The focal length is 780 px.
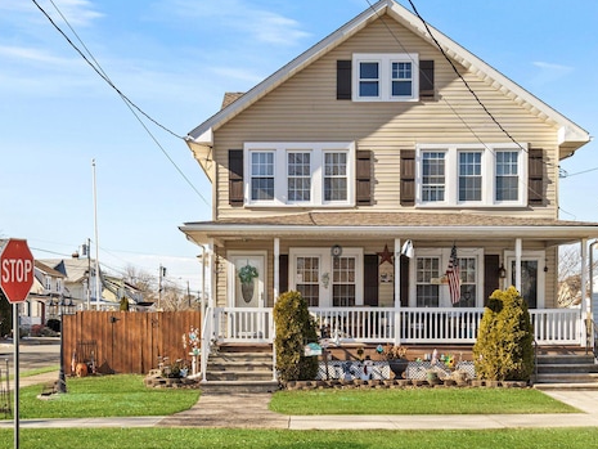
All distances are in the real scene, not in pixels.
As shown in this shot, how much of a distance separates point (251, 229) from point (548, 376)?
7736 mm

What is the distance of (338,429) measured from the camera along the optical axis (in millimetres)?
11916

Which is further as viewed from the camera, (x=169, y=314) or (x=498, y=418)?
(x=169, y=314)

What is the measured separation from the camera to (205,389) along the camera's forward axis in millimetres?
17115

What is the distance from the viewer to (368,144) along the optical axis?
2115 cm

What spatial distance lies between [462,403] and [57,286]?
67.4 metres

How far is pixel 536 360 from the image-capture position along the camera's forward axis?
18.1m

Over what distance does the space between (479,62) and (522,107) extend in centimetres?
172

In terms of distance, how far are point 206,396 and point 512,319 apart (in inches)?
274

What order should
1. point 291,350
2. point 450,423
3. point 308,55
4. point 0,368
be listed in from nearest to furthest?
point 450,423 → point 291,350 → point 308,55 → point 0,368

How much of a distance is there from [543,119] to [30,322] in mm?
53894

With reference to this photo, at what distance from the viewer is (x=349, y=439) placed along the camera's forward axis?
10917 millimetres

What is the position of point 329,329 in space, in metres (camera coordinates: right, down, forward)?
(0.77, 2.64, 19.34)

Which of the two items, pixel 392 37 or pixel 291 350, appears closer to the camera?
pixel 291 350

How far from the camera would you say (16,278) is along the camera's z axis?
10332mm

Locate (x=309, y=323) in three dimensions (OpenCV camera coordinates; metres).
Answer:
(0.23, 2.25, 17.58)

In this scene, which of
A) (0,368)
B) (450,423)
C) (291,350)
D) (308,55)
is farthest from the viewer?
(0,368)

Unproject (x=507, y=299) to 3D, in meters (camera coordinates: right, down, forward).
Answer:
(4.71, 1.69, 17.46)

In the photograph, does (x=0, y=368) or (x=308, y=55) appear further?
(x=0, y=368)

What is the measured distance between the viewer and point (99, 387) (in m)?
18.5

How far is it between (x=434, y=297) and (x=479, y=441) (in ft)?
34.4

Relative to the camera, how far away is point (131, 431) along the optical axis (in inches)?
452

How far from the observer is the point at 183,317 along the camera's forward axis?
2314 cm
